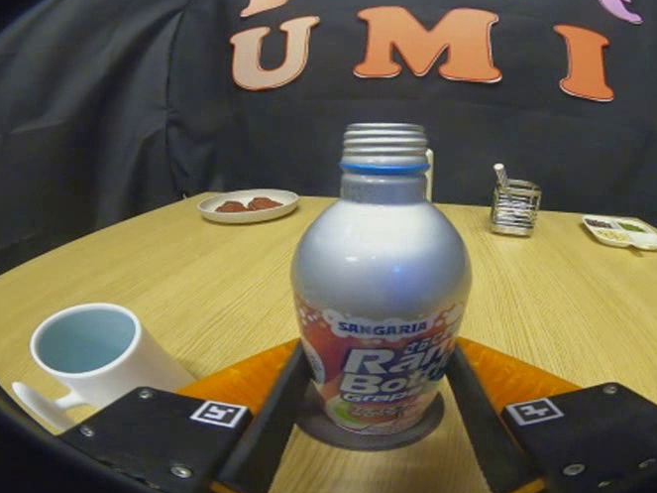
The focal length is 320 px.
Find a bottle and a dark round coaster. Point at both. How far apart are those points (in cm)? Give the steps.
Bottle: pixel (380, 272), depth ≈ 9.8 cm
Dark round coaster: pixel (317, 426), depth ≈ 16.2 cm
Offset in the image plane ≈ 13.5 cm
Depth offset = 16.2 - 9.8 = 6.4 cm
Straight-line distance = √(offset in the image plane² + depth offset²) = √(13.5² + 6.4²) = 14.9 cm
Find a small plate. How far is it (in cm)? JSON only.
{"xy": [229, 217], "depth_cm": 62.8}
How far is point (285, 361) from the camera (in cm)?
12.4
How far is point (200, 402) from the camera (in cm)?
7.3
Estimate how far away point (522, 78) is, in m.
0.72
